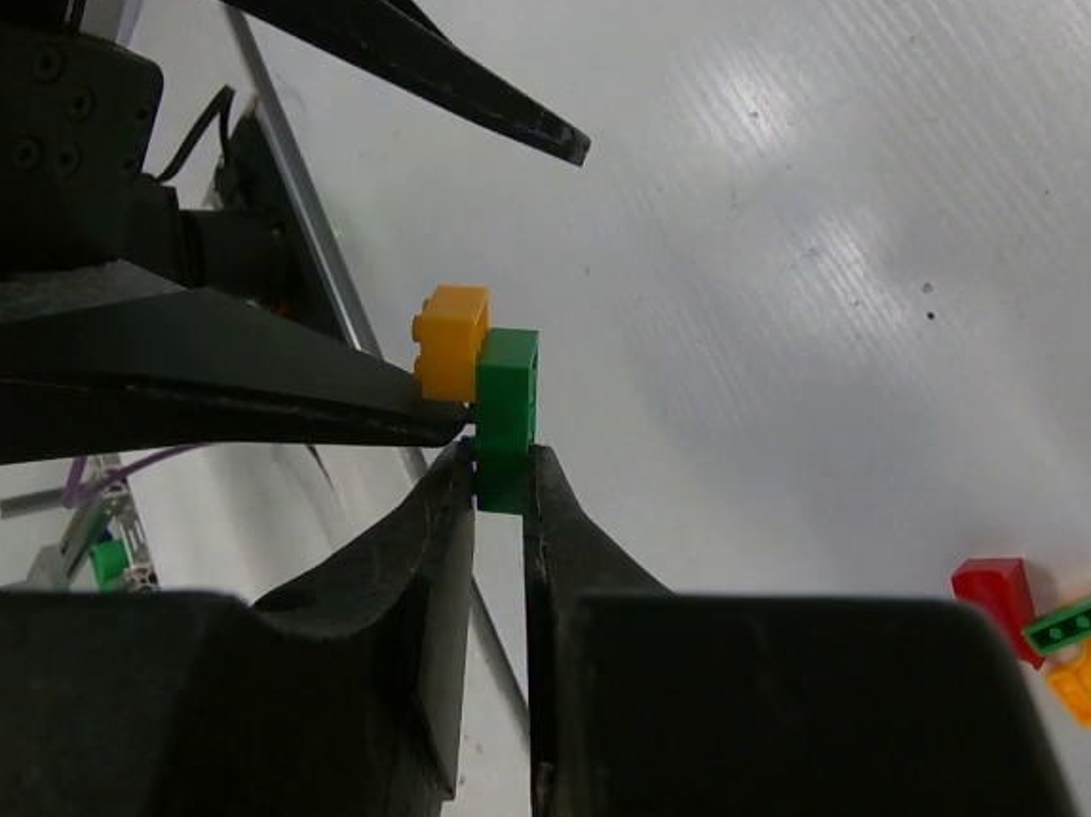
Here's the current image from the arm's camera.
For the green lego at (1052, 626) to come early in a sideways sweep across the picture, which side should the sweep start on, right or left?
right
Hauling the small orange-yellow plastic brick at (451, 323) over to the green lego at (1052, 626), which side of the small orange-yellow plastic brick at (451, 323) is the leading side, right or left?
right
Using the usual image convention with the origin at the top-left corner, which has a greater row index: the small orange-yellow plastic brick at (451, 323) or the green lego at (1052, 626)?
the green lego
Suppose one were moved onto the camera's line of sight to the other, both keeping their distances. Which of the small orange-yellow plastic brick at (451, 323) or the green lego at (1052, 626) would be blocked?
the green lego
